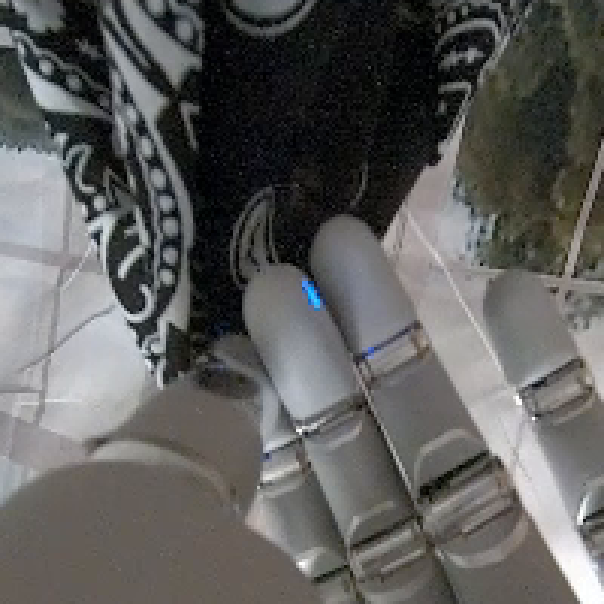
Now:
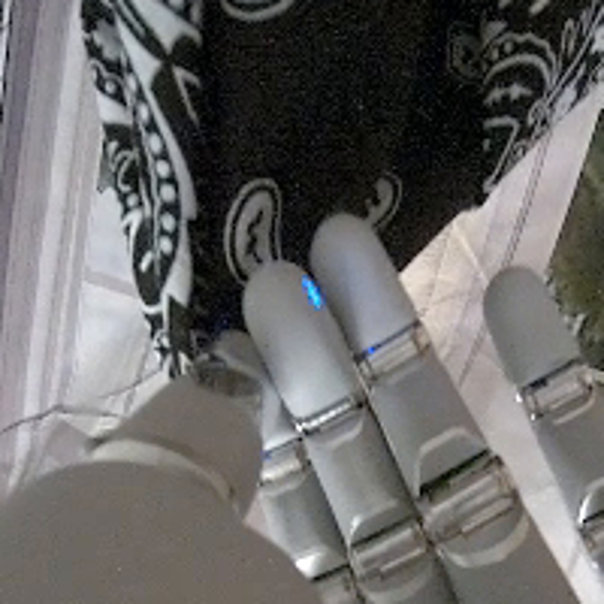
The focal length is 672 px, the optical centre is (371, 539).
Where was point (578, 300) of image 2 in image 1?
[489, 200]
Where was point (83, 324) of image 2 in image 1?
out of view
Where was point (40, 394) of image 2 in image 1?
out of view
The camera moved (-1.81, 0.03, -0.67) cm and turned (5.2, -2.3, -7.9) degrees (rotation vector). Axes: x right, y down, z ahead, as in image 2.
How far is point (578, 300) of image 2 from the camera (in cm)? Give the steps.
In image 1: (489, 200)
Lens distortion: small, but non-square pixels can throw off triangulation
Estimated depth ~ 36.6 cm
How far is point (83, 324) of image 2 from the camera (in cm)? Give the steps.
In image 1: out of view, so can't triangulate
Estimated depth ~ 54.6 cm
